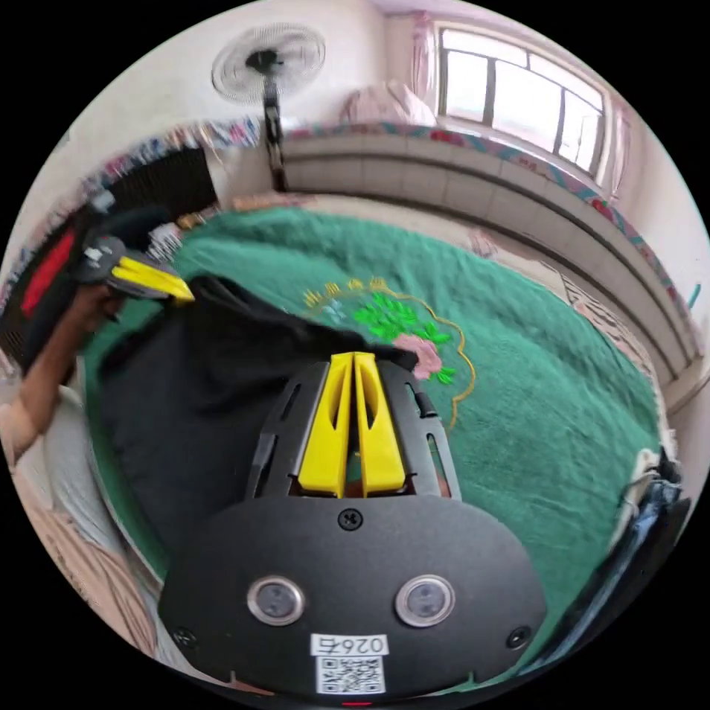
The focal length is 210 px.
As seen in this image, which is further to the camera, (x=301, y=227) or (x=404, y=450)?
(x=301, y=227)

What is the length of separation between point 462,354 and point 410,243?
0.340 metres

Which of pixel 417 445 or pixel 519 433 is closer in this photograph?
pixel 417 445

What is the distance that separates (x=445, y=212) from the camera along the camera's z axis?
102.8 centimetres

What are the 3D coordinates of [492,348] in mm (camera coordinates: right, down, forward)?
(233, -12, 311)

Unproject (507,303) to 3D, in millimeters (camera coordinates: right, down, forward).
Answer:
(324, -113, 371)

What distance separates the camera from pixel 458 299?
0.381 m

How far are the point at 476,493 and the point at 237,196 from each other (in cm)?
185.5

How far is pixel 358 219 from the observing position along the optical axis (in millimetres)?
585

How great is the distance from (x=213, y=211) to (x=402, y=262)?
3.774 feet

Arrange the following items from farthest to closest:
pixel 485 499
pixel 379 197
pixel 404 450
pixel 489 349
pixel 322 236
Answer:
pixel 379 197 → pixel 322 236 → pixel 489 349 → pixel 485 499 → pixel 404 450

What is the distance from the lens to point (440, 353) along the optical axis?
30.9cm

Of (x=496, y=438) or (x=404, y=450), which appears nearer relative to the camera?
(x=404, y=450)

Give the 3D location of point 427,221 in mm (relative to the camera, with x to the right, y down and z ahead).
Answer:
(259, -485, 648)

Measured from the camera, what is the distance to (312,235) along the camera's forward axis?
540 millimetres

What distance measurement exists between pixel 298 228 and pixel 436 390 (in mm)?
607

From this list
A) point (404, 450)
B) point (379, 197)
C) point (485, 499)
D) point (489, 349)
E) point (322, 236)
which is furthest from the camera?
point (379, 197)

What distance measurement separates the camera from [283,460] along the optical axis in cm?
6.5

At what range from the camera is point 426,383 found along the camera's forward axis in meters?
0.282

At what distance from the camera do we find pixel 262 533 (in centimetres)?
3.9

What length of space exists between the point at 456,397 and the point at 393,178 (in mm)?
1363

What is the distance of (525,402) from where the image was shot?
0.824 ft

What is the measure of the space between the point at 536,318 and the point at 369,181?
4.348 feet
